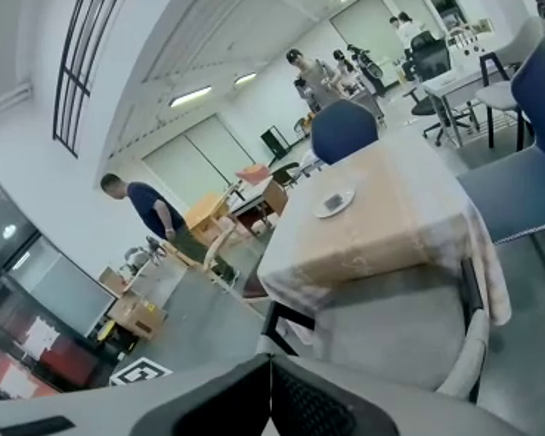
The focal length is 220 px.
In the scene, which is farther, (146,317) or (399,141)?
(146,317)

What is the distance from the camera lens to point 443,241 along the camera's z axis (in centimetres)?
41.3

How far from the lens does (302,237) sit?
2.337 ft

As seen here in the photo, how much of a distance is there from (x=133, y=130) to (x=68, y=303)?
10.556 ft

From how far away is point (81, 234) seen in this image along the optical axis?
3090 millimetres

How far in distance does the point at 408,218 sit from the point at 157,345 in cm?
323.2

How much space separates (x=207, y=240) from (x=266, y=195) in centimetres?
263.1

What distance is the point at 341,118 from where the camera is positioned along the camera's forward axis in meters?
1.373

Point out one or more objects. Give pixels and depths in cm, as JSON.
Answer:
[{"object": "printed square marker", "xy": [142, 373], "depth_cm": 24.7}, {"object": "cloth-covered table", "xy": [398, 235], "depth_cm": 44.8}]

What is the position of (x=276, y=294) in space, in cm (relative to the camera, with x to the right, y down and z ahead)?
(1.5, 25.8, 71.9)

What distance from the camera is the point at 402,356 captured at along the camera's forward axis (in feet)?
1.367

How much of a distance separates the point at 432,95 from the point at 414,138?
4.913 ft

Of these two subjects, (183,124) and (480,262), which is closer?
(480,262)

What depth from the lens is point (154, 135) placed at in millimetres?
4677

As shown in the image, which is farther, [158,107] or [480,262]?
[158,107]

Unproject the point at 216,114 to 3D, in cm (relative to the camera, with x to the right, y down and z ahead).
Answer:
(-149.5, -280.4, 575.0)

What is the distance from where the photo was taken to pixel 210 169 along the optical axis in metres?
5.603

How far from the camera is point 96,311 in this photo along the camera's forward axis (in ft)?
9.773
